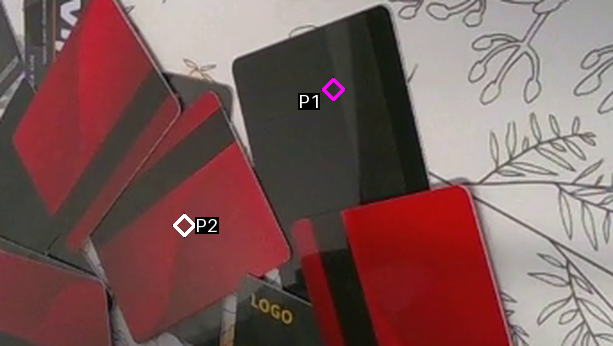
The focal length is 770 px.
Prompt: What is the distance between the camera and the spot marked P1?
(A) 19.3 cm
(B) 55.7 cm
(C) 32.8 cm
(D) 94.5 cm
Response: A

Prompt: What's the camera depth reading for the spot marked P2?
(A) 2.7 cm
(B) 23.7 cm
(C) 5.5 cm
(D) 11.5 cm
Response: B

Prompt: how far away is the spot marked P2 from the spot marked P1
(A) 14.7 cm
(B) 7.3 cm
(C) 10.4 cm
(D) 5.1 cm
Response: B

